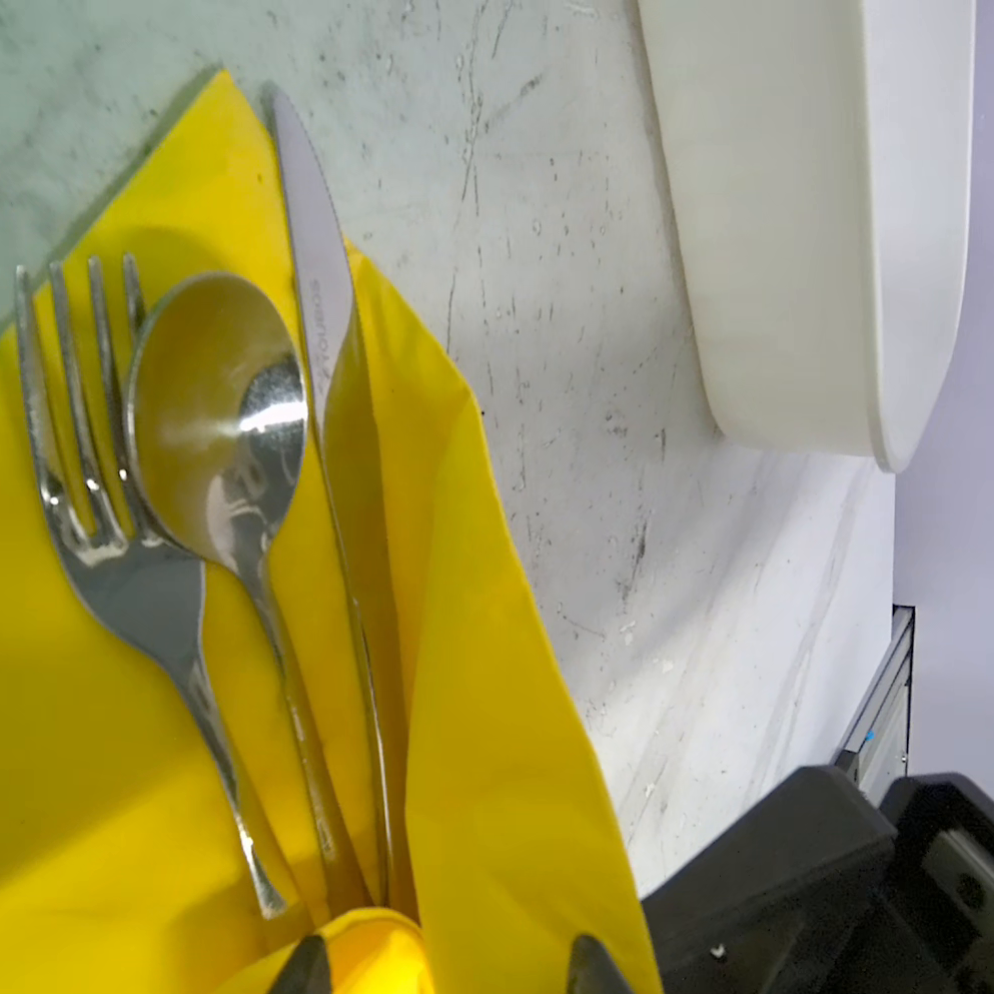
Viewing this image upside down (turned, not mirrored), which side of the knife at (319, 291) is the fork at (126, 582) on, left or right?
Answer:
Right
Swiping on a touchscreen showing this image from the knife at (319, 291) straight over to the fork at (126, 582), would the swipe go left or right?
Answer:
Left
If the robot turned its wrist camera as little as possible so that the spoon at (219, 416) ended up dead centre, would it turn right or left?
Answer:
Left
